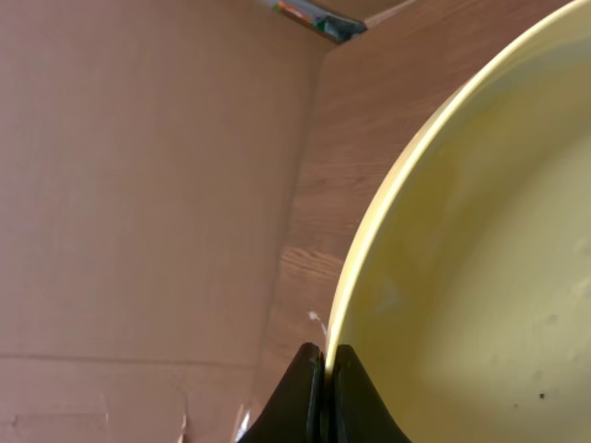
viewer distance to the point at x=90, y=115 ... 0.610 m
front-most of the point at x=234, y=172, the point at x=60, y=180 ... the point at x=60, y=180
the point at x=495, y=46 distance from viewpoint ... 0.410 m
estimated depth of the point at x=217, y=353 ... 0.708 m
